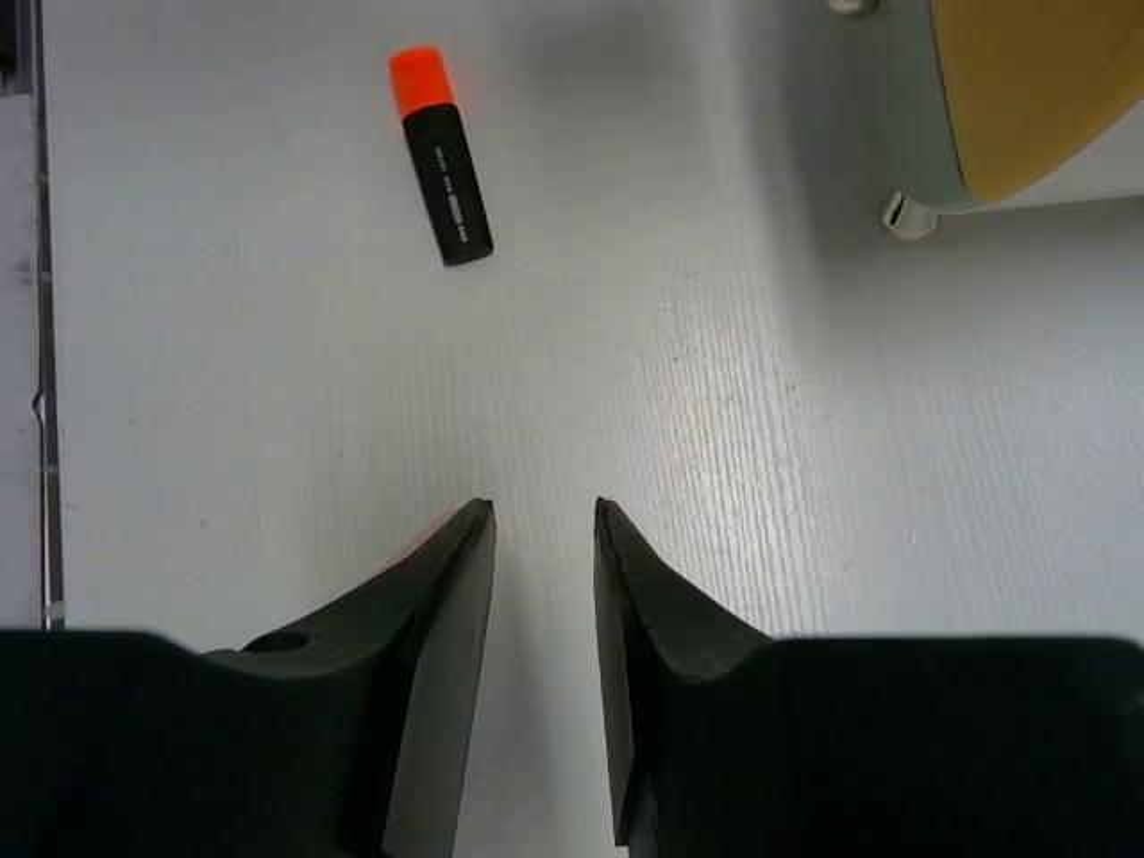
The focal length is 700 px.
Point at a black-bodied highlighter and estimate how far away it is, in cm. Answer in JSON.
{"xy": [426, 102], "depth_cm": 32.4}
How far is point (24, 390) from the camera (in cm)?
32.6
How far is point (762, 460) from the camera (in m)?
0.310
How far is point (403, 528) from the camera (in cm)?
31.2
